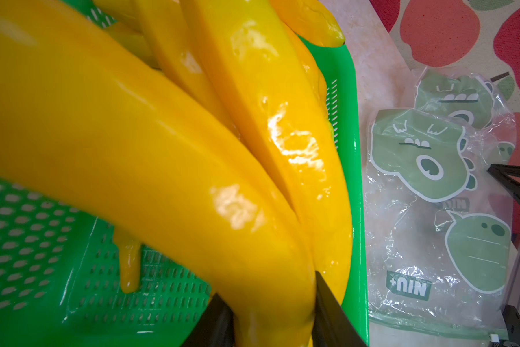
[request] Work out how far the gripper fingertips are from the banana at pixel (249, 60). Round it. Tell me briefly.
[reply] Distance is 9 cm.
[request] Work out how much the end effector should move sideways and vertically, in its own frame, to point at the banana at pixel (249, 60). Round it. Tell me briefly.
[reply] Move 1 cm left and 9 cm up.
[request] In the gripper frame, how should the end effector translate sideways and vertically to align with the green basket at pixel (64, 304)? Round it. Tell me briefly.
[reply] Move 17 cm left and 7 cm down.
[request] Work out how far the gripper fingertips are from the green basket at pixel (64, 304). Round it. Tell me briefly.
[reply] Distance is 19 cm.
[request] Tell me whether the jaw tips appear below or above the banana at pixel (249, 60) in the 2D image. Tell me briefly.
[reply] The jaw tips appear below the banana at pixel (249, 60) in the 2D image.
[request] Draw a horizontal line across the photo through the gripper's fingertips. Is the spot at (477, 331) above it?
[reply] No.
